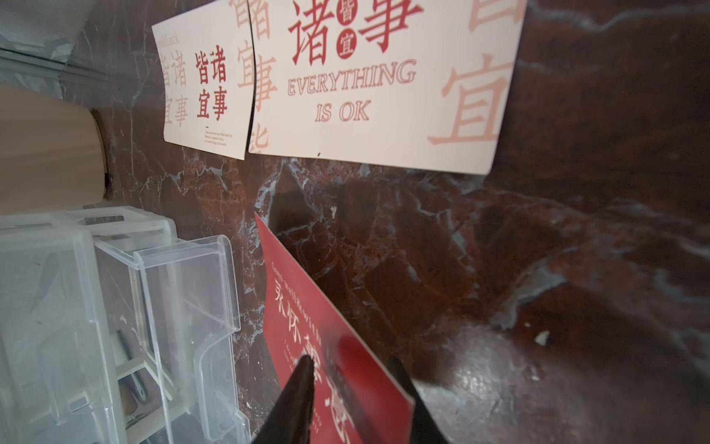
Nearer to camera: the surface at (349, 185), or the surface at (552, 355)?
the surface at (552, 355)

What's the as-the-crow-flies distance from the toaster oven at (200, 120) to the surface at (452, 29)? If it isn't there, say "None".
None

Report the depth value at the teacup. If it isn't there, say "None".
None

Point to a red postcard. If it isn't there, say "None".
(299, 308)

